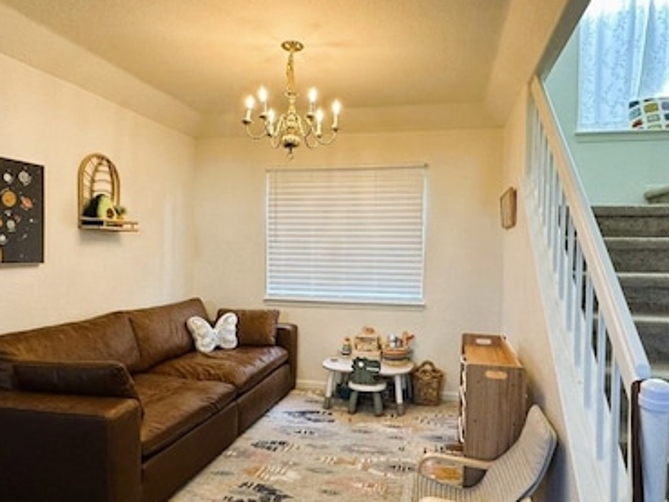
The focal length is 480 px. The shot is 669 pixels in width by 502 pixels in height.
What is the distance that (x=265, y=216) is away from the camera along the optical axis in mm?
4836

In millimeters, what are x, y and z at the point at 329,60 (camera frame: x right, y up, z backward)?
(-27, 1231, -3153)

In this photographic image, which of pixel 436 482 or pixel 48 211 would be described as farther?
pixel 48 211

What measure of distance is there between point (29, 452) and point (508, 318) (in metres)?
3.12

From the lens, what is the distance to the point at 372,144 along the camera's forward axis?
4556 millimetres

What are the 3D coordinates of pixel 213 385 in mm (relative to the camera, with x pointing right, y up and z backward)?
(-818, -920, -3250)

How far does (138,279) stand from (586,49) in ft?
14.5

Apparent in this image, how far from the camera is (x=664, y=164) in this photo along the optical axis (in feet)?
12.6

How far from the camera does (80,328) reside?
10.5 ft

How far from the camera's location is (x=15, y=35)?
9.13ft

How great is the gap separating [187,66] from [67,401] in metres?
2.24

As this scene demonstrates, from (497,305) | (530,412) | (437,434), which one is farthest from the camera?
(497,305)

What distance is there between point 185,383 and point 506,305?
2515 mm

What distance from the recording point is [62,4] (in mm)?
2523

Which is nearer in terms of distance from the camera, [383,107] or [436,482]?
[436,482]

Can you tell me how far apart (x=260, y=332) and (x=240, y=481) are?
1721 millimetres

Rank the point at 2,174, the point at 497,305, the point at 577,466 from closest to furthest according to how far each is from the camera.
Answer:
1. the point at 577,466
2. the point at 2,174
3. the point at 497,305

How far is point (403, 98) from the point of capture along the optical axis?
3.89m

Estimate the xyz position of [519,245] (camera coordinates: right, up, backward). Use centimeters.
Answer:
(123, 3, -311)

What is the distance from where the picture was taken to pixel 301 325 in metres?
4.73

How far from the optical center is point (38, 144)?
10.4 feet

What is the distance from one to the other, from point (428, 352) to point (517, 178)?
1.88m

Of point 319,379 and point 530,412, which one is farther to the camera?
point 319,379
